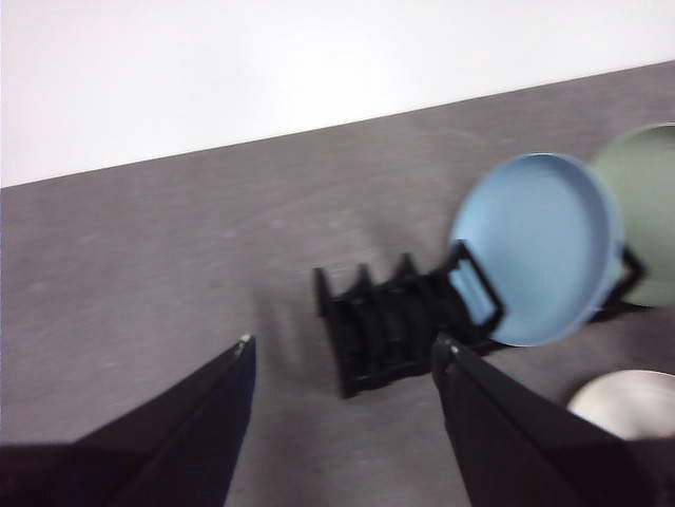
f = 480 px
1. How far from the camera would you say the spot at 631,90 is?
approximately 0.887 metres
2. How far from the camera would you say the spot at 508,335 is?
approximately 0.517 metres
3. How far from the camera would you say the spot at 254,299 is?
approximately 0.599 metres
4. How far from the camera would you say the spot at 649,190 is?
approximately 0.555 metres
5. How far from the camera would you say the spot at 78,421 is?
approximately 0.498 metres
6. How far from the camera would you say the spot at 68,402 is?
approximately 0.512 metres
